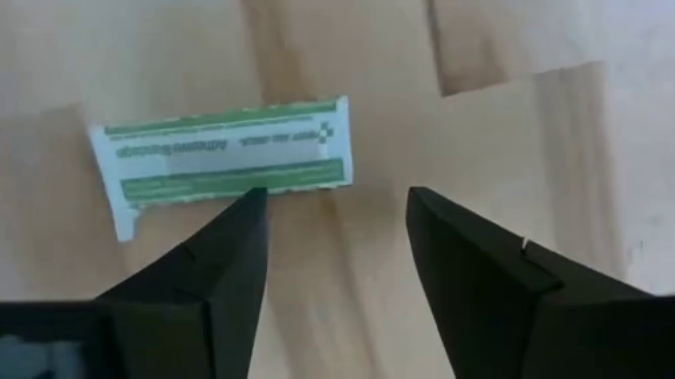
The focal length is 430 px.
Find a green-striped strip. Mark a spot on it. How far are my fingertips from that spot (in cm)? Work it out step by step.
Where the fingertips would meet: pixel (350, 214), depth ~ 10.9 cm
Green-striped strip: pixel (222, 160), depth ~ 10.6 cm
Forward = object depth - fingertip depth = 10.6 - 10.9 = -0.3 cm
Right of the fingertips ~ -3.2 cm
Down from the fingertips ~ -1.4 cm
Straight-line distance = sqrt(forward**2 + right**2 + down**2) = sqrt((-0.3)**2 + (-3.2)**2 + (-1.4)**2) = 3.5 cm
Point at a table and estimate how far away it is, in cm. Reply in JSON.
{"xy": [522, 8], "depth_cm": 10.9}
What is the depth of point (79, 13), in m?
0.100
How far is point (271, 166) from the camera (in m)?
0.108
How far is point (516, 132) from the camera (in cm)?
11.4
